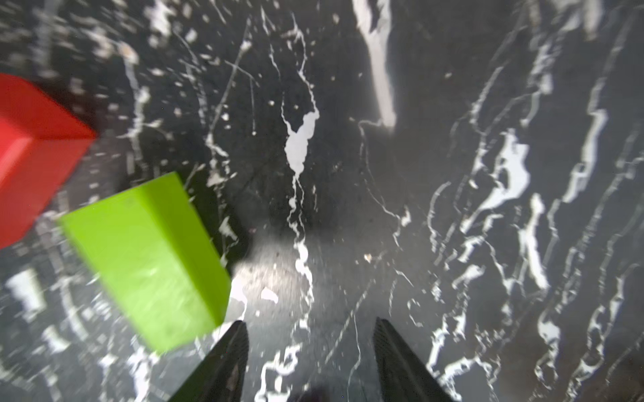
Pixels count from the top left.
Question: Guess how far the green block near (139, 238) is from the lens. Reply in plain English.
Answer: The estimated depth of the green block near (139, 238) from the camera is 77 mm.

Question: How far must the arm move sideways so the gripper is aligned with the green block near (139, 238)? Reply in plain English.
Answer: The side offset from the fingertips to the green block near (139, 238) works out to 65 mm left.

Question: Please tell me if, in the camera image, the end effector must shift up or down to be aimed at the green block near (139, 238). Reply in plain English.
Answer: In the camera picture, the vertical way to aim at the green block near (139, 238) is up.

